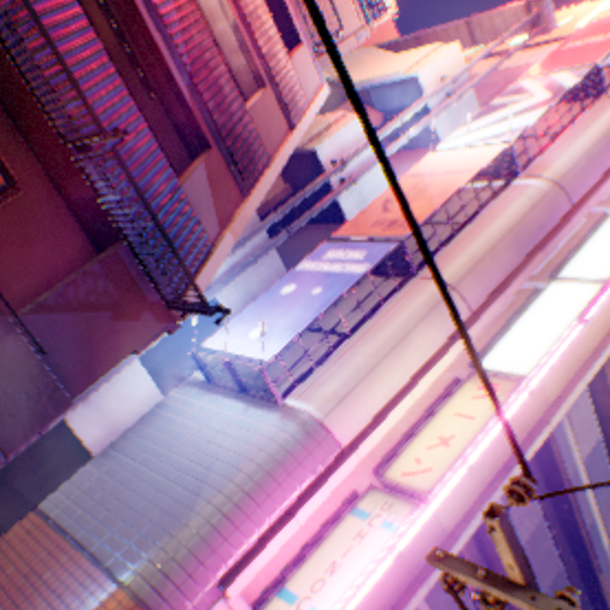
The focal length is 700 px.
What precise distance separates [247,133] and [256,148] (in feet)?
1.13

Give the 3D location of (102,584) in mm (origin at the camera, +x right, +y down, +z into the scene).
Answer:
(-3430, 4761, 11670)

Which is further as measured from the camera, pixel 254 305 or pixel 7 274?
pixel 254 305

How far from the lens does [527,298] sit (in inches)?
661

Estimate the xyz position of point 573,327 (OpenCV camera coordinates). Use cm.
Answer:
(582, 51, 1520)

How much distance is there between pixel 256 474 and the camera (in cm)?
1268

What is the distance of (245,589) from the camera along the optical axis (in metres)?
12.2

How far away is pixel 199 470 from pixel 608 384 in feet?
43.1

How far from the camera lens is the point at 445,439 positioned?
13686 mm

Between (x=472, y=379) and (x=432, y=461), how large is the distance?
2.41 m

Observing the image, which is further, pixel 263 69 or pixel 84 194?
pixel 263 69

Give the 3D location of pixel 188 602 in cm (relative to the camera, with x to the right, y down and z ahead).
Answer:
(-195, 500, 1150)

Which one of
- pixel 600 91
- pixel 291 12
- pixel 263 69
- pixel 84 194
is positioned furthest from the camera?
pixel 600 91

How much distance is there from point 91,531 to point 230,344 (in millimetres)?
4708

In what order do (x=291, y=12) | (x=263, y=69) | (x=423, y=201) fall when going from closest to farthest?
(x=263, y=69), (x=423, y=201), (x=291, y=12)

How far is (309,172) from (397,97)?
4.62 metres

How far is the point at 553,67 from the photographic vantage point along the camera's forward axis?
859 inches

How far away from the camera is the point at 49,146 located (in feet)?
31.4

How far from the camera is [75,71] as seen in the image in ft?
31.3

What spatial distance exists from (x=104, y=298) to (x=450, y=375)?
8422 mm

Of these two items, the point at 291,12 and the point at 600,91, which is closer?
the point at 291,12

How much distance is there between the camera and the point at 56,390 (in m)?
9.05

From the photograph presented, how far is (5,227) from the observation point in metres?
9.84
